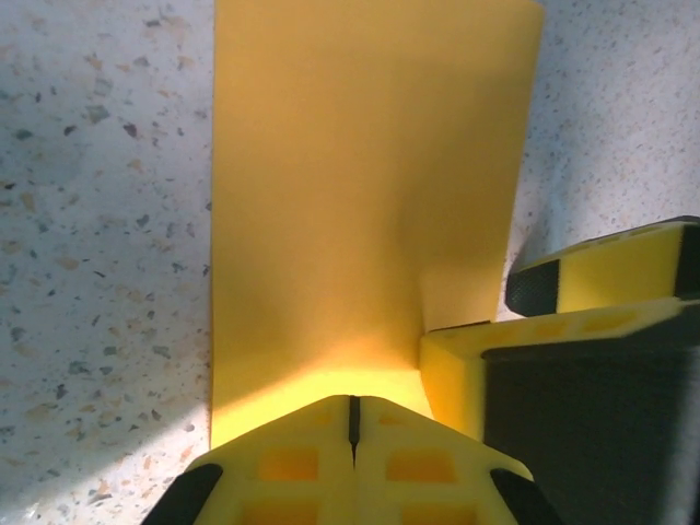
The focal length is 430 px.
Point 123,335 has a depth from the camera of 84 millimetres.
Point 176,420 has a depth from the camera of 95 millimetres.
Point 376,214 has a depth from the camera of 118 millimetres.
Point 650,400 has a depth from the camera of 67 millimetres.
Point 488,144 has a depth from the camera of 142 millimetres.
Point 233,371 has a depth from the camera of 101 millimetres.
